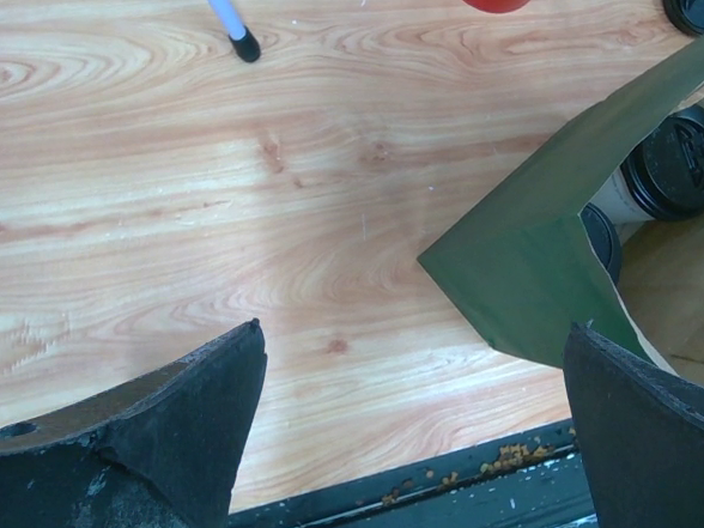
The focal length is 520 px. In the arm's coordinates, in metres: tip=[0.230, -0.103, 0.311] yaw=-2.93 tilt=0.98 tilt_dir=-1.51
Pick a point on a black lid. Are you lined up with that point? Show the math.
Black lid: pixel (675, 169)
Where the gripper would land if it went straight down: (331, 318)
Offset right in the picture ≈ 0.225 m
Offset up in the picture ≈ 0.110 m
Picture right, in the arm's axes = (cos(yaw), sin(yaw)) = (cos(-2.93), sin(-2.93)) = (-0.978, -0.210)
Picture up, in the arm's axes = (-sin(yaw), cos(yaw)) = (0.210, -0.978)
Move = offset right · picture right + offset up · picture up = 0.225 · (-0.978, -0.210) + 0.110 · (0.210, -0.978) = (-0.197, -0.155) m
New position = tip + move = (0.230, -0.103) + (-0.197, -0.155) = (0.033, -0.258) m
Length of the move = √((-0.197)² + (-0.155)²) = 0.251 m
Lined up (within 0.02 m)? 0.251 ≥ 0.02, so no
